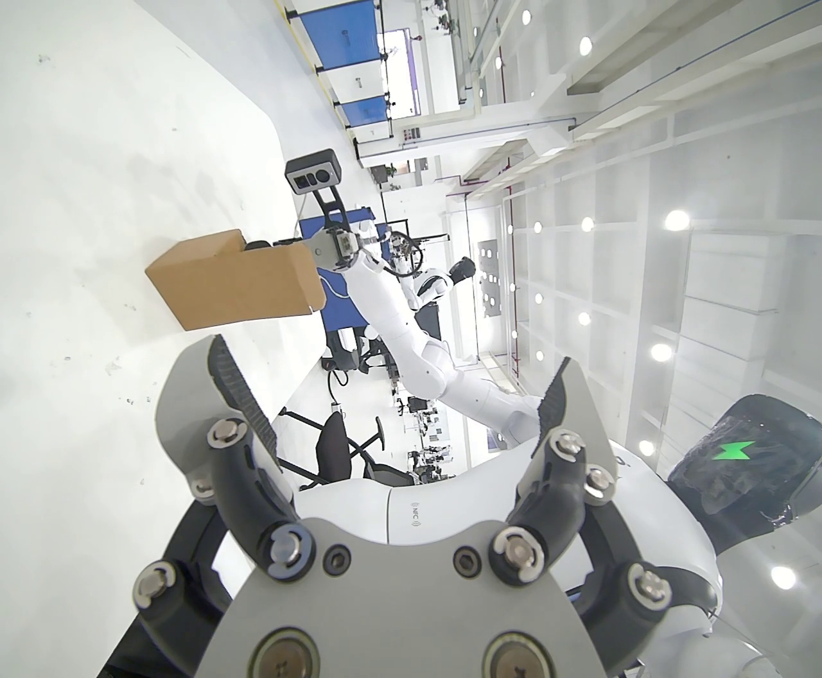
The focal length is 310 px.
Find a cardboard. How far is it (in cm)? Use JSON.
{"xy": [207, 278], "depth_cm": 32.5}
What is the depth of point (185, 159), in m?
0.395
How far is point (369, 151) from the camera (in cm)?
567.2
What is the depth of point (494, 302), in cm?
687.7
